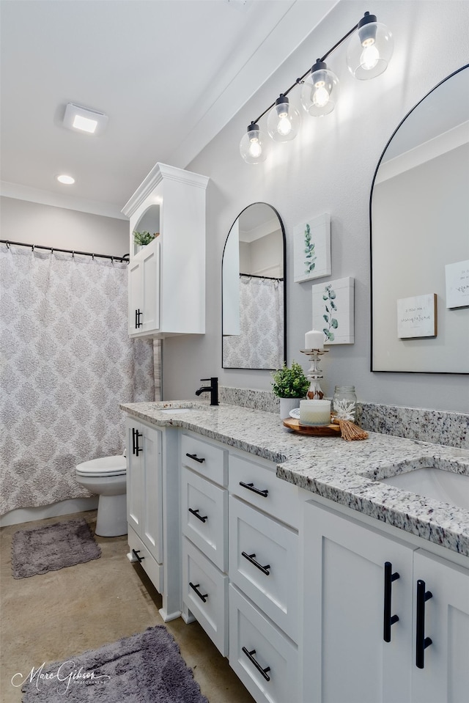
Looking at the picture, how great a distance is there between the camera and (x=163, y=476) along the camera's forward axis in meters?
1.69

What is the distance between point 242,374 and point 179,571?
100 cm

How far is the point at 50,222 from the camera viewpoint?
3428 mm

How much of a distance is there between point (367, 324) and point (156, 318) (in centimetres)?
143

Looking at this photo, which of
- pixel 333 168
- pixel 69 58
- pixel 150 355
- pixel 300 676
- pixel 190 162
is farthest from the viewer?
pixel 150 355

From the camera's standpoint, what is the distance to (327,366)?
1586mm

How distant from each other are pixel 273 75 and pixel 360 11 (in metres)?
0.55

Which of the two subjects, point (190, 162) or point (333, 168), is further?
point (190, 162)

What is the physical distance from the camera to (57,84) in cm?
216

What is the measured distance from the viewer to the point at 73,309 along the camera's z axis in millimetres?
3076

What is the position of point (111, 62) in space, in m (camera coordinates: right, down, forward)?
(-0.64, -1.49, 2.01)

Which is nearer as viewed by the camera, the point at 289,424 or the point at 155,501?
the point at 289,424

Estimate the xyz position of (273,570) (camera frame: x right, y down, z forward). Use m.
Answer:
(0.11, 0.59, 1.05)

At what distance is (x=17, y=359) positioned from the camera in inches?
112

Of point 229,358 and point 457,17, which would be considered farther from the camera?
point 229,358

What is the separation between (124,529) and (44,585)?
657 millimetres

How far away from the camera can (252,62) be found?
1973 millimetres

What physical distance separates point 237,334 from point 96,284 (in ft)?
5.10

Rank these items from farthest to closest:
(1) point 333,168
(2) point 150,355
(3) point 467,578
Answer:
(2) point 150,355 > (1) point 333,168 > (3) point 467,578

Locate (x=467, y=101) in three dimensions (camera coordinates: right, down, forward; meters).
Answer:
(0.66, -0.70, 1.10)

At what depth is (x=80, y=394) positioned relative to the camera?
3.06 metres

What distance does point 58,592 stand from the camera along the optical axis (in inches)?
77.2

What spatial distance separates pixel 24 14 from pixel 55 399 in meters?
2.27
